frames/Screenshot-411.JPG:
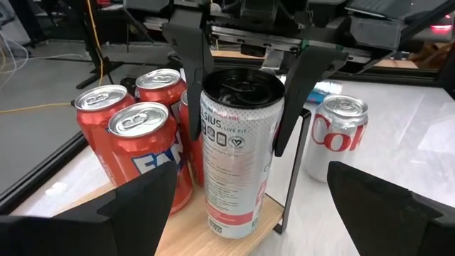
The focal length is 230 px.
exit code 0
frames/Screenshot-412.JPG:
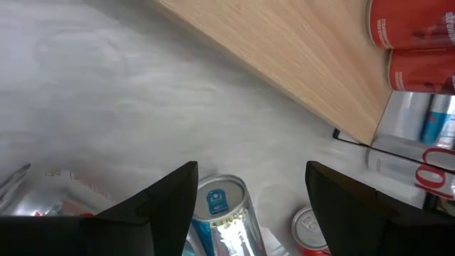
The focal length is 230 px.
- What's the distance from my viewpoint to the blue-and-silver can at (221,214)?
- About 171 millimetres
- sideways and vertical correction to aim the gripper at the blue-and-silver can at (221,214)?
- Left 16 millimetres, down 62 millimetres
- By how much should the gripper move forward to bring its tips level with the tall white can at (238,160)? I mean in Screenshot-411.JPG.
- About 44 millimetres
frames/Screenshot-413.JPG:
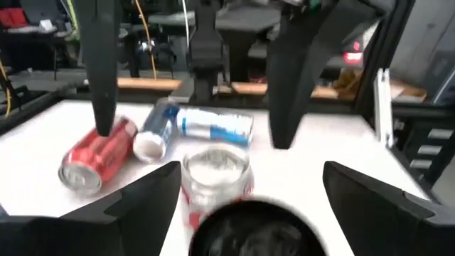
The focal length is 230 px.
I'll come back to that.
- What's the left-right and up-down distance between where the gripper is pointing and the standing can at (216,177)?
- Left 20 millimetres, down 38 millimetres
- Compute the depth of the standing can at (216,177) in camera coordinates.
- About 176 millimetres
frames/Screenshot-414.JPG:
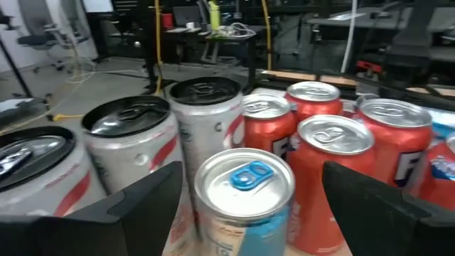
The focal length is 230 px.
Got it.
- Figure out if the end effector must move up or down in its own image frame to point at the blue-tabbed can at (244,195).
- Down
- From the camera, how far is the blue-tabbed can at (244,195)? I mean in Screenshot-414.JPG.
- About 124 millimetres
